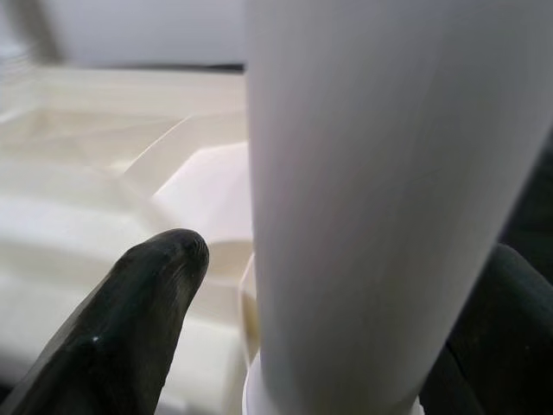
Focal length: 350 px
**Would you say the leg at (371, 190) sits under 0.9 inches away from the camera?**
No.

**Tell me the distance between the camera and the surface at (366, 370). [inches] Leave out the unit.**
2.5

**I'd like the distance from the camera to the surface at (347, 357). [inches] Leave out the unit.**
2.4

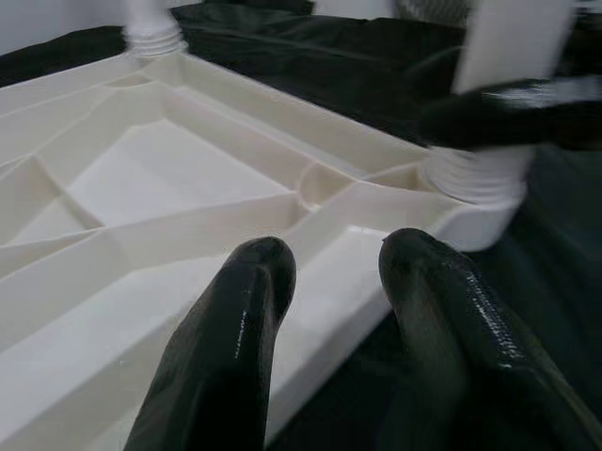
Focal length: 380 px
**Would you say the surface at (559, 236) sits under 20 inches away from the camera?**
Yes.

**Tell me the distance between the camera and the corner socket at (476, 179). [inches] Leave out the unit.**
7.3

**I'd like the distance from the camera to the surface at (319, 248). [inches] Leave out the unit.**
7.8

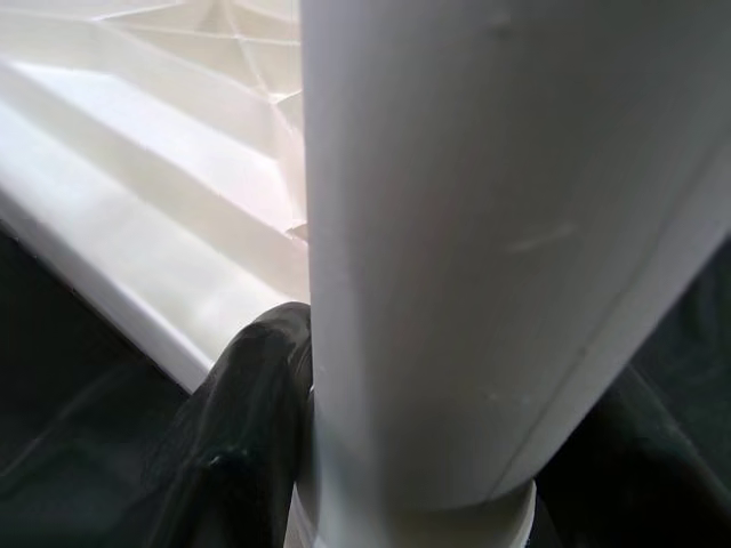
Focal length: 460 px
**Would you say the leg at (480, 228) sits under 5 inches away from the camera?**
Yes.

**Tell me the distance between the camera and the surface at (417, 39). [inches] Leave out the unit.**
1.8

**I'd like the distance from the camera to the surface at (679, 35). [inches] Leave out the unit.**
1.7

